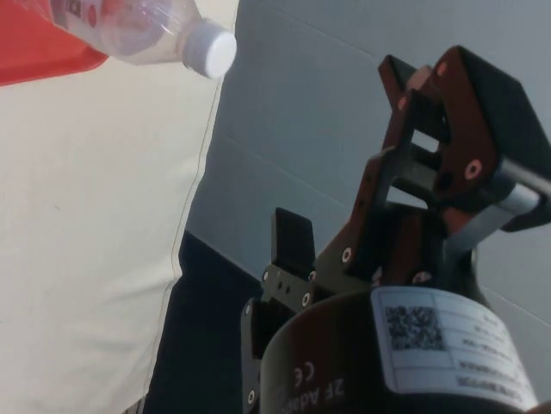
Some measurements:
From the lens, the spot at (309, 58) is about 1.37 m away.
The distance between the camera and the spot at (163, 392) comes out to 1.38 m.
Of the pair the spot at (332, 68) and the spot at (206, 238), the one farther out is the spot at (206, 238).
The range from the camera to the spot at (237, 153) is 1.60 m.
From the spot at (332, 68) to the spot at (308, 174) it is 0.30 m.
The image puts the spot at (52, 341) at a depth of 0.76 m.
Relative to the camera, the spot at (308, 174) sits at a depth of 1.49 m.
The distance of the spot at (309, 58) from the spot at (206, 238) is about 0.73 m.
